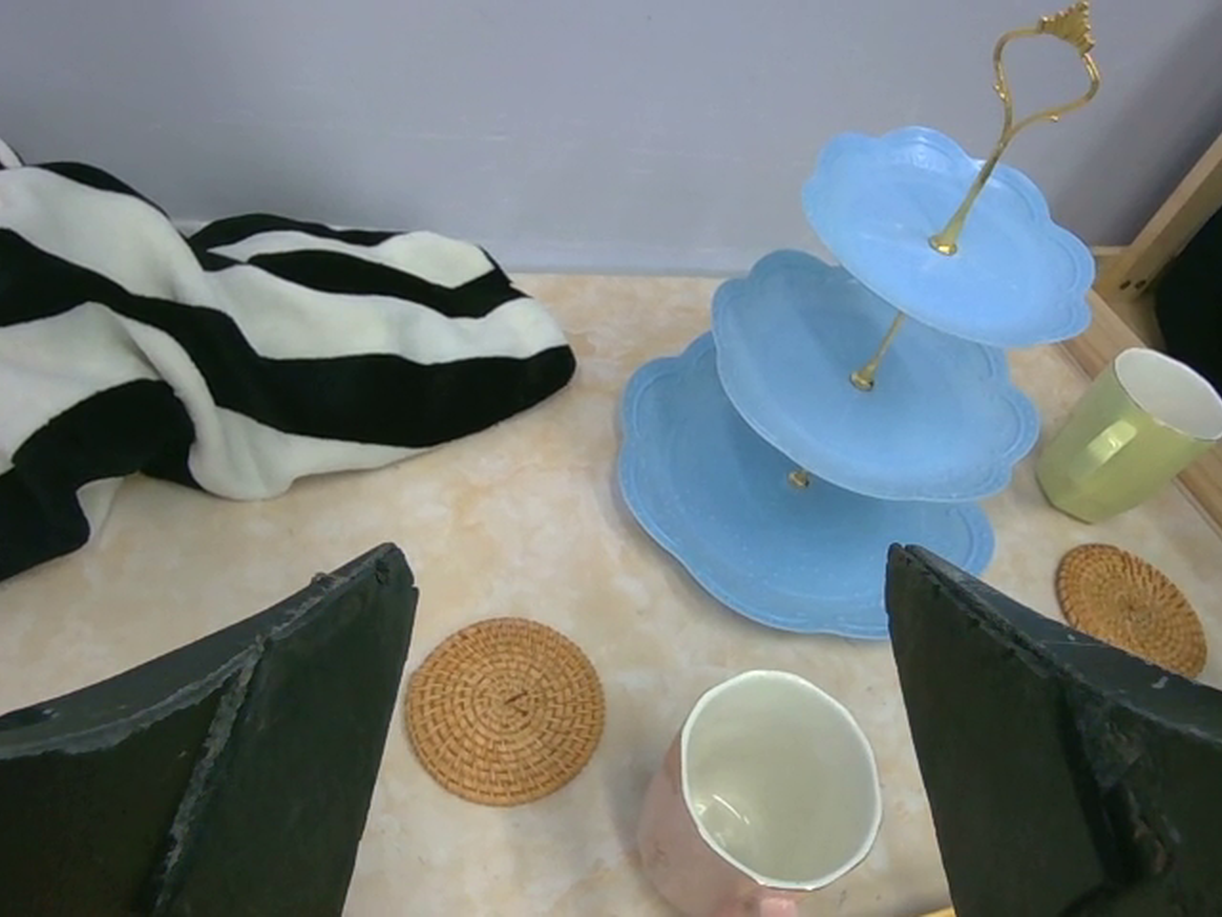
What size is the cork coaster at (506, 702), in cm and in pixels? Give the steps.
Real size ~ 9.7 cm
Edge pixels: (436, 780), (573, 644)
Apparent size = sqrt((573 - 436)**2 + (780 - 644)**2) = 193 px
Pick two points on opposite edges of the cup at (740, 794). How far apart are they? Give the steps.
Real size ~ 8.0 cm
Edge pixels: (666, 753), (859, 861)
Apparent size = sqrt((859 - 666)**2 + (861 - 753)**2) = 221 px
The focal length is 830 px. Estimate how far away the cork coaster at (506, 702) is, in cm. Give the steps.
Distance = focal length * real size / apparent size = 830 * 9.7 / 193 = 41.7 cm
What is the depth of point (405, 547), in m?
0.47
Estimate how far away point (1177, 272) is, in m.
0.77
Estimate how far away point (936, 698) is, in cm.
12.3
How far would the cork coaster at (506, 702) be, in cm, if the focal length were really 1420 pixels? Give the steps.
Distance = focal length * real size / apparent size = 1420 * 9.7 / 193 = 71.4 cm
